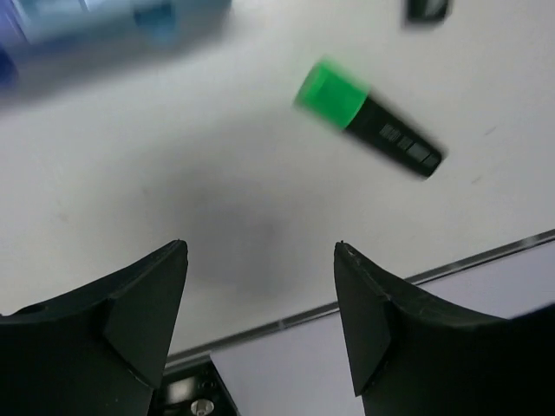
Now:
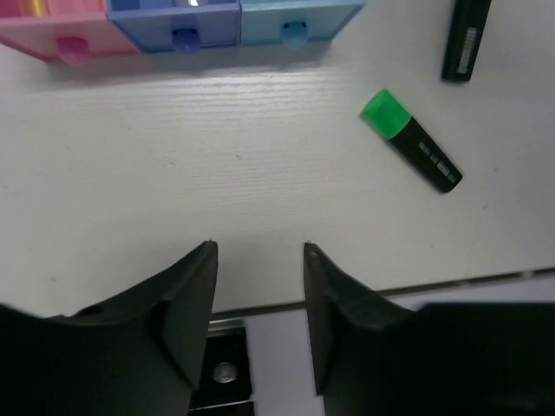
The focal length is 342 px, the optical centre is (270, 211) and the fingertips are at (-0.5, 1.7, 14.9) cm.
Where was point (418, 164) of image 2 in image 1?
[387, 150]
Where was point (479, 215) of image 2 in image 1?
[470, 191]
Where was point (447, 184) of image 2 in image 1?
[425, 169]
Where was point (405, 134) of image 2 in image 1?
[362, 120]
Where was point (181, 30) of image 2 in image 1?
out of view
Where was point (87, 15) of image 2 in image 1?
out of view
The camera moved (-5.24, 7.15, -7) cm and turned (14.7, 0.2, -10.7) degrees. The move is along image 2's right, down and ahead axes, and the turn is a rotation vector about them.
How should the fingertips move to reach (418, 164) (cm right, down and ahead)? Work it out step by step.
Match in image 1: (387, 150)
Lens distortion: small
Corrected for the turn = (387, 150) rotated by (-14.7, -0.2, 10.7) degrees = (386, 260)
Parallax in y = 260 − 164 = 96 px
Pixels from centre = 260 − 211 = 49 px
Depth = (focal length × move down − pixels from centre × move ahead) ÷ parallax = (342 × 7.15 − 49 × (-7)) ÷ 96 = (2445.3 − (-343)) ÷ 96 = 2788.3 ÷ 96 = 29.0 cm
Right of the camera = (x − centre x) × depth ÷ focal length = (418 − 270) × 29.0 ÷ 342 = 12.5 cm
Down from the camera = (y − centre y) × depth ÷ focal length = (164 − 211) × 29.0 ÷ 342 = -4.0 cm
From the fingertips = (right, down, depth) − fingertips = (12.5, -4.0, 29.0) − (-0.5, 1.7, 14.9) = (13.0, -5.7, 14.1) cm
Between the fingers? no
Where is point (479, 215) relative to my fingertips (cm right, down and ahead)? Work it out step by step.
Match in image 1: (470, 191)
Lens distortion: small
Corrected for the turn = (470, 191) rotated by (-14.7, -0.2, 10.7) degrees = (467, 318)
Parallax in y = 318 − 215 = 103 px
Pixels from centre = 318 − 211 = 107 px
Depth = (focal length × move down − pixels from centre × move ahead) ÷ parallax = (342 × 7.15 − 107 × (-7)) ÷ 103 = (2445.3 − (-749)) ÷ 103 = 3194.3 ÷ 103 = 31.0 cm
Right of the camera ≈ 19.2 cm
Down from the camera ≈ 0.4 cm
From the fingertips = (right, down, depth) − fingertips = (19.2, 0.4, 31.0) − (-0.5, 1.7, 14.9) = (19.7, -1.3, 16.1) cm
Between the fingers? no
